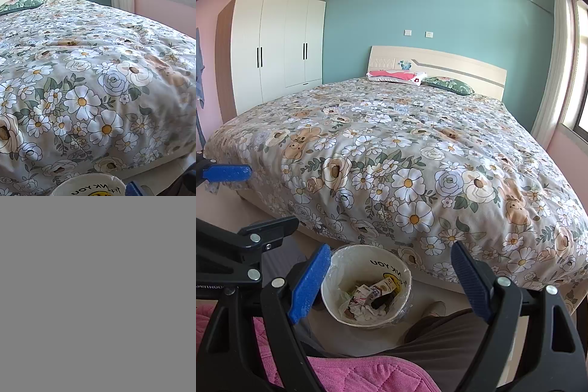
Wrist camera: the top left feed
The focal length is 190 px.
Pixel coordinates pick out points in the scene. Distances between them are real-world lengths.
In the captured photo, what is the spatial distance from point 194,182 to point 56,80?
0.361 m

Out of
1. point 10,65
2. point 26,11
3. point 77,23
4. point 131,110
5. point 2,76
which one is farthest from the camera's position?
point 26,11

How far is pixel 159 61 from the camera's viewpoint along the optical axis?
1.721 feet

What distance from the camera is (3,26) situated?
1.190m

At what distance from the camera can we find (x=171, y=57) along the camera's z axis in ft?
1.825

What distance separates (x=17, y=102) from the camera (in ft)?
1.224

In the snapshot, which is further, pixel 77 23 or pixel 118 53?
pixel 77 23

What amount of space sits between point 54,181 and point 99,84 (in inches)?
11.30

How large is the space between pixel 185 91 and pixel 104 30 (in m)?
0.420

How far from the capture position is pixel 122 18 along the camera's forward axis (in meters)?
0.944

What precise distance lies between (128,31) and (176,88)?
402 millimetres

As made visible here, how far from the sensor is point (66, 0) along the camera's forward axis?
72.94 inches

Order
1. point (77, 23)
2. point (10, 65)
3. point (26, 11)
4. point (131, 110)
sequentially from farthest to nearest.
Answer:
1. point (26, 11)
2. point (77, 23)
3. point (10, 65)
4. point (131, 110)

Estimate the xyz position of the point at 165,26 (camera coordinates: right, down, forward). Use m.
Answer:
(0.347, -0.368, 0.840)

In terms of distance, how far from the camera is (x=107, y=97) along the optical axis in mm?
402

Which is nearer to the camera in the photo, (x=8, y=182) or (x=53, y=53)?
(x=8, y=182)

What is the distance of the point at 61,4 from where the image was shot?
169.1 cm

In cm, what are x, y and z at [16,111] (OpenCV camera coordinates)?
(-16.9, 2.4, 35.8)

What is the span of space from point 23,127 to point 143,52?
0.416 metres

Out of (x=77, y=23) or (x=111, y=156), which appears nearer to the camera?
(x=111, y=156)

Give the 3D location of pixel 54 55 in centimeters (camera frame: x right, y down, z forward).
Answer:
(-12.7, -13.2, 54.0)

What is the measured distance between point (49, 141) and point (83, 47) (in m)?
0.345

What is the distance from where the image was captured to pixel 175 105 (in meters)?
0.439
